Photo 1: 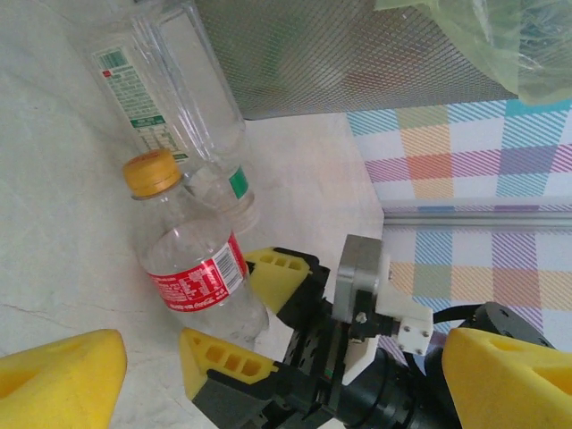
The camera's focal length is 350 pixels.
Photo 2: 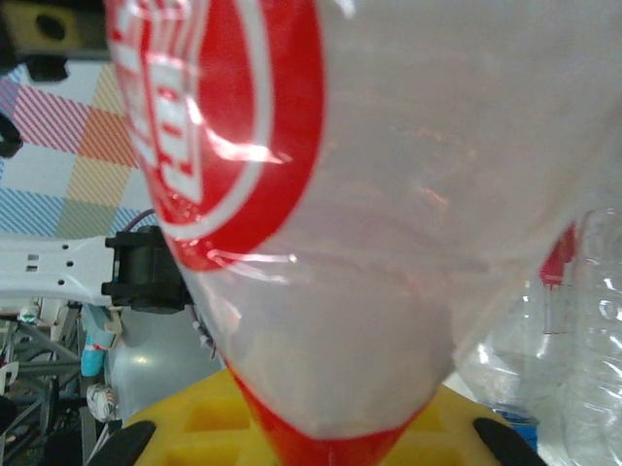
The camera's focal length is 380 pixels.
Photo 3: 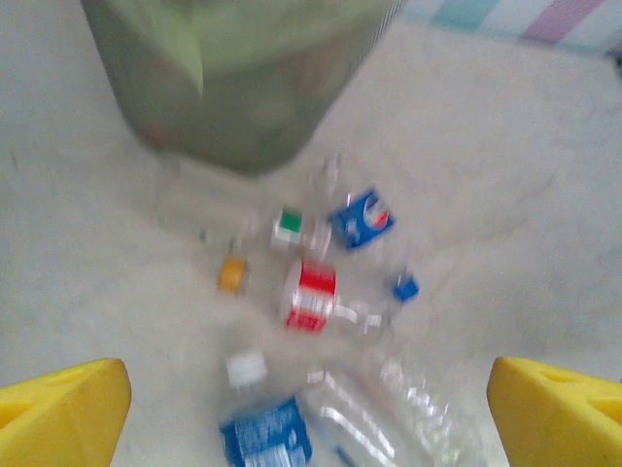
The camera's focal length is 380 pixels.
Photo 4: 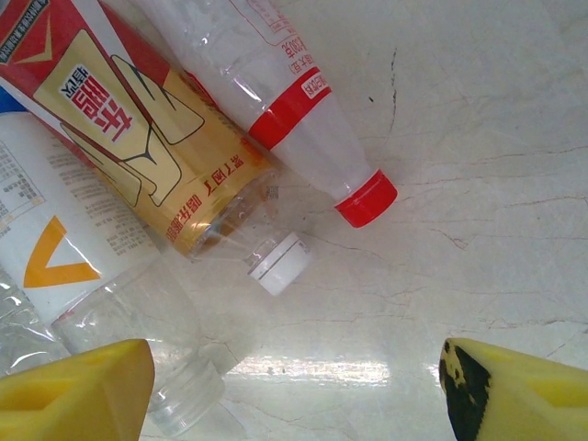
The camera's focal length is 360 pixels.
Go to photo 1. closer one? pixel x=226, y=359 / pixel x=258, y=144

pixel x=226, y=359

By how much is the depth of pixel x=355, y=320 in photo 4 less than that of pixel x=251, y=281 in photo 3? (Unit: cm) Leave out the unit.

15.0

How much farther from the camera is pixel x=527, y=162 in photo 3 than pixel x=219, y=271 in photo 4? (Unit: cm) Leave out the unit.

30.3

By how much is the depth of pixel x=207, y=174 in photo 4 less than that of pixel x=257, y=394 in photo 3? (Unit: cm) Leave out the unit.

17.3

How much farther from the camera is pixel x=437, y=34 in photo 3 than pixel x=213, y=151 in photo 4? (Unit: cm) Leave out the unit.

39.8

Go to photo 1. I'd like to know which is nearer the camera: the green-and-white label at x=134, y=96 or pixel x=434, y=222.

green-and-white label at x=134, y=96

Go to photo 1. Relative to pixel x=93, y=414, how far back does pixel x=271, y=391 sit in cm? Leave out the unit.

10.9

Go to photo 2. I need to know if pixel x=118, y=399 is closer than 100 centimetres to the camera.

yes

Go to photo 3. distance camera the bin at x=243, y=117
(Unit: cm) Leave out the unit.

26.7

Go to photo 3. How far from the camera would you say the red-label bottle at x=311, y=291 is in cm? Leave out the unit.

31.0

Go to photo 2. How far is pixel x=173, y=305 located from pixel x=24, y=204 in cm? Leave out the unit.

39.5

